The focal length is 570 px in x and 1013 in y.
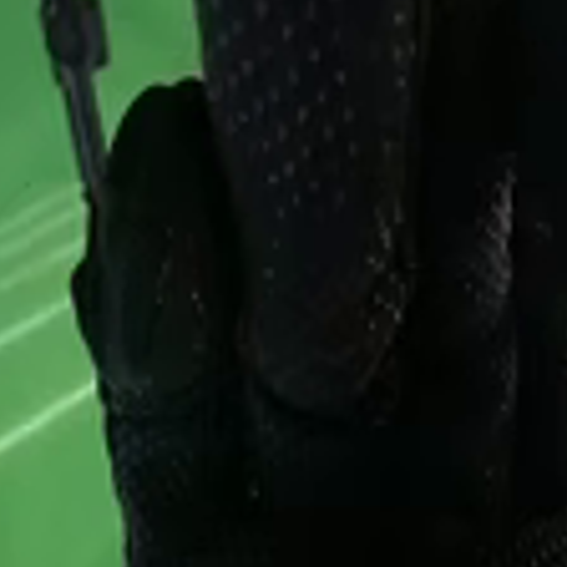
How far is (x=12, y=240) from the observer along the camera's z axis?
118.5 cm

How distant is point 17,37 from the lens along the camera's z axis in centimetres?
112.4

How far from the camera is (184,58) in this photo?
1.189 meters

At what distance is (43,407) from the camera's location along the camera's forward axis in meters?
1.260

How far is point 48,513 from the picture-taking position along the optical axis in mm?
1300

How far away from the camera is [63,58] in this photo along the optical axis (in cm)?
38.2
